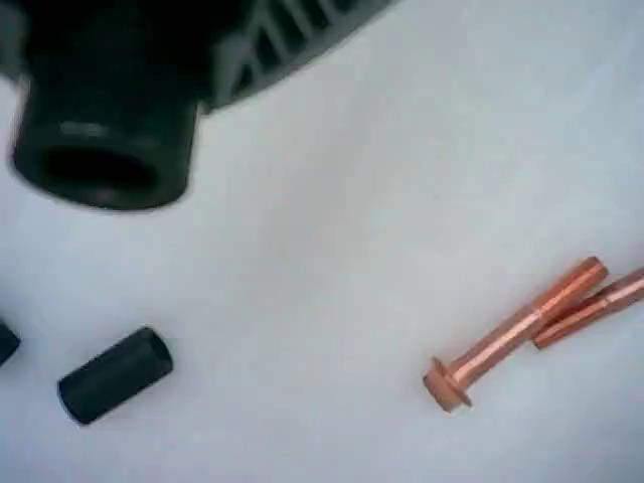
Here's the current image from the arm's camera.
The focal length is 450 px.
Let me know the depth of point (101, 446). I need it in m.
0.284 m.

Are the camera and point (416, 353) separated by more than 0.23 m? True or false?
True.

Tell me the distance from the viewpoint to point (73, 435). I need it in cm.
28.6 cm.

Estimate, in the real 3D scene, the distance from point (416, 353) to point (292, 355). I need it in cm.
8.4 cm.

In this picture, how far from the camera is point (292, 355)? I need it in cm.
30.8 cm.

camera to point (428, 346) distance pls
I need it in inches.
12.2 in.

